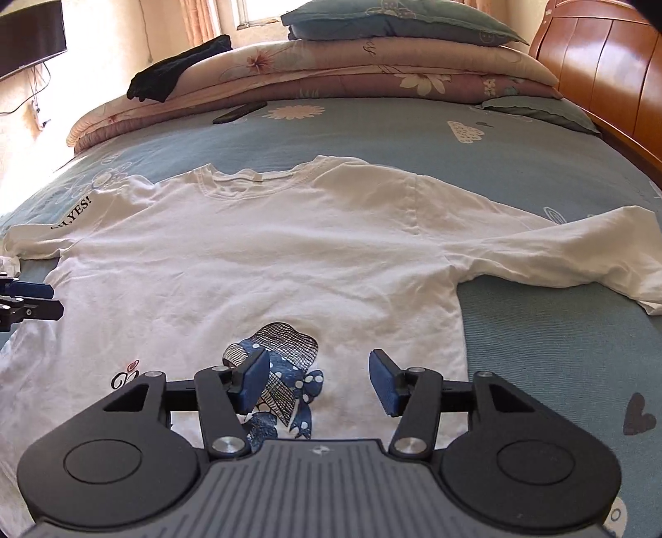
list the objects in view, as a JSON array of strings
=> ["white shirt", "bed", "bedsheet", "folded bedding", "pillow", "black cloth", "wooden headboard", "wall-mounted screen", "black gripper"]
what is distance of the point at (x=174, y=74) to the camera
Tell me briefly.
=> Approximately 29.7 inches.
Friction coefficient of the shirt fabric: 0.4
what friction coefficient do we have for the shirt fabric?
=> 0.4
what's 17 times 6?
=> 102
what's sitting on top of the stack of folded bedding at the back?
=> A pillow and a black cloth
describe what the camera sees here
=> A white long-sleeved shirt with a blue print is spread out on a bed in front of a black gripper, with folded bedding, a pillow and a wooden headboard behind it.
